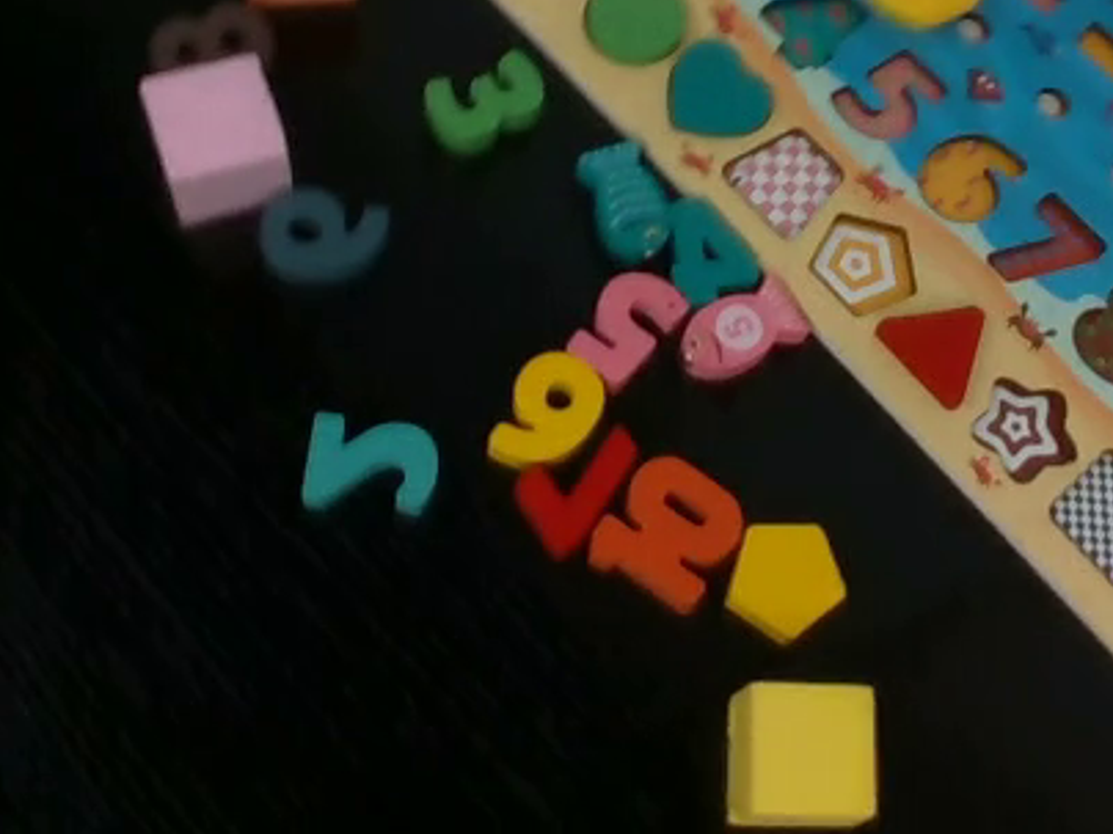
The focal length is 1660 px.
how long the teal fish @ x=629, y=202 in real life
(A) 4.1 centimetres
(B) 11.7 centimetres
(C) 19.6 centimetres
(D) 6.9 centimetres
A
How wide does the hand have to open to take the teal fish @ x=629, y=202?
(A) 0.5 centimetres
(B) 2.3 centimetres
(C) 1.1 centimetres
B
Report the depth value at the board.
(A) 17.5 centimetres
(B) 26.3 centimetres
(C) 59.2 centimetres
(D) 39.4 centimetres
C
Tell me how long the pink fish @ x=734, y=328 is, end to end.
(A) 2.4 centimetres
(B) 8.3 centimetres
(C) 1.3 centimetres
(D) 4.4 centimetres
D
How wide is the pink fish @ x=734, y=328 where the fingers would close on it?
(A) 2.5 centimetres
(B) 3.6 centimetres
A
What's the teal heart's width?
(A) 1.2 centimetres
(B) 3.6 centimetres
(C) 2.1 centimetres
B
